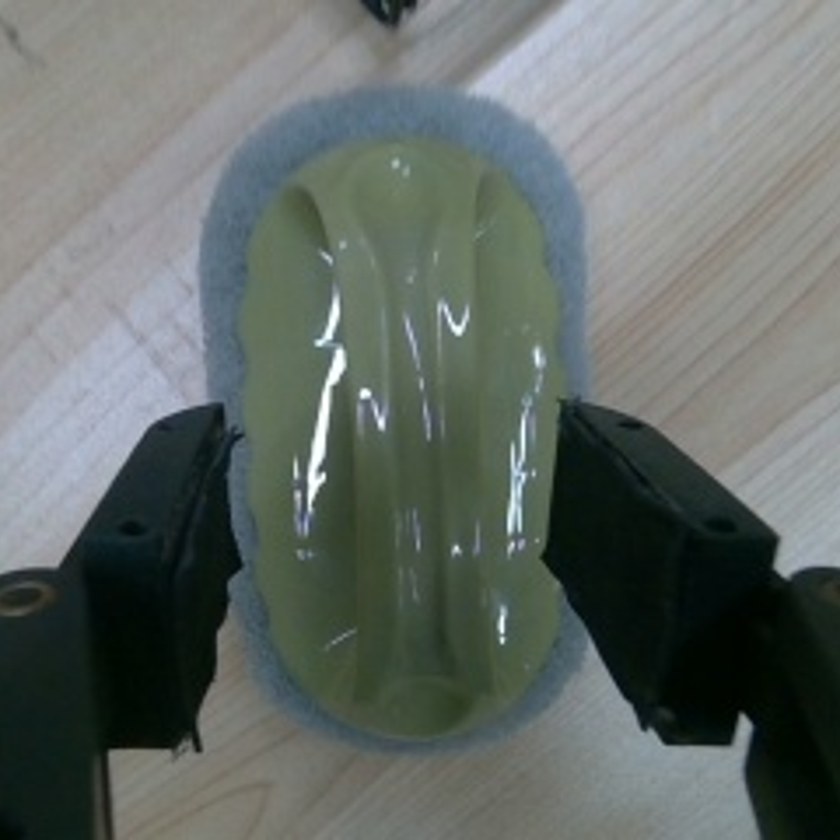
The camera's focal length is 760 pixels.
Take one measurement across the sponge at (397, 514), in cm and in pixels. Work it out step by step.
Actual size ~ 13.7 cm
Edges: (387, 88), (404, 749)
Size in the image = sqrt((404 - 387)**2 + (749 - 88)**2) = 661 px
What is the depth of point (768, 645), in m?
0.069
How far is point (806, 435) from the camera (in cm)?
16.8
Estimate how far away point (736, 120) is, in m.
0.167
